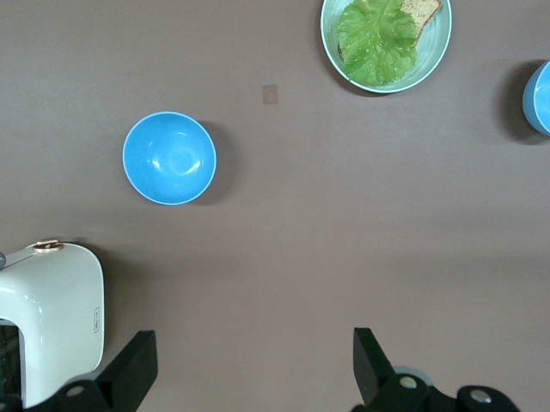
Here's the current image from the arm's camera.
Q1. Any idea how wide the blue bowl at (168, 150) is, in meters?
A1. About 0.132 m.

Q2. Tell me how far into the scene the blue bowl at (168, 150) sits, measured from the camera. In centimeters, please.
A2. Estimated at 52.5 cm.

